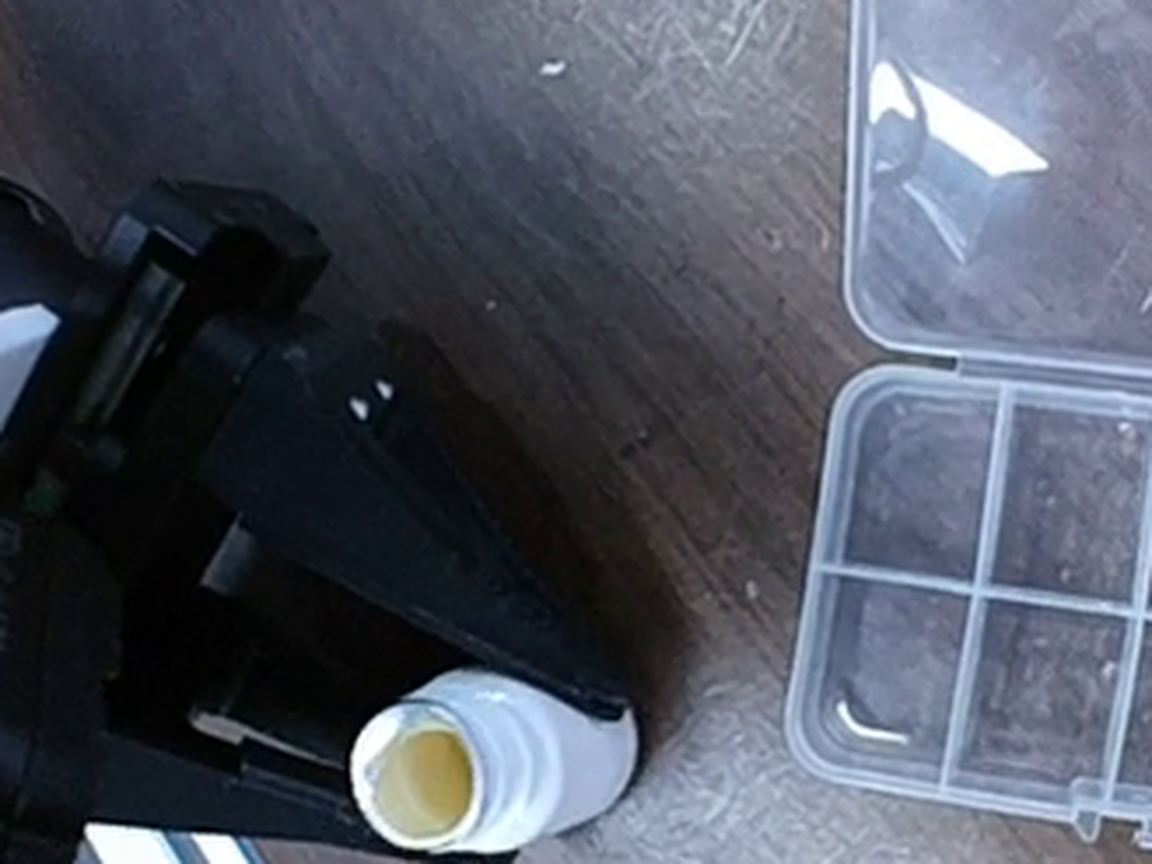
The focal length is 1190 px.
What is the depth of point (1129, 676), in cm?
16.7
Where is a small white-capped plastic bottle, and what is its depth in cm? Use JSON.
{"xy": [477, 764], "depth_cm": 16.1}
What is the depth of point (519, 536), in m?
0.216
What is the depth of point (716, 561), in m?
0.203
